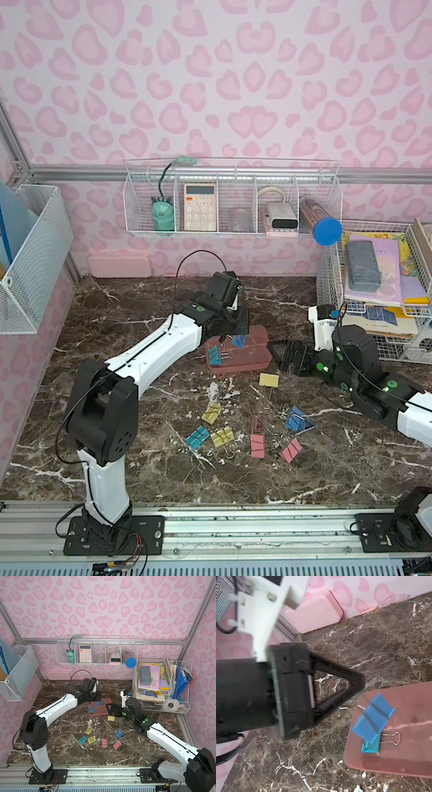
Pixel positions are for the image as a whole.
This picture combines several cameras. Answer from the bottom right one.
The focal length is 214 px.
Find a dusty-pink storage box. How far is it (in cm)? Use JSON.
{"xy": [425, 730], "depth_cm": 33.6}
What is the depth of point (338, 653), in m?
0.57
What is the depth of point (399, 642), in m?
0.46
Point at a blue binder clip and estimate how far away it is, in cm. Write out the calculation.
Location: (373, 718)
Opposite edges: (358, 735), (383, 696)
Apparent span = sqrt((383 - 358)**2 + (735 - 696)**2) = 46 px
Real span ~ 5.3 cm
Depth = focal length * real span / apparent span = 214 * 5.3 / 46 = 24.7 cm
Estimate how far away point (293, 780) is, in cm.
46.5
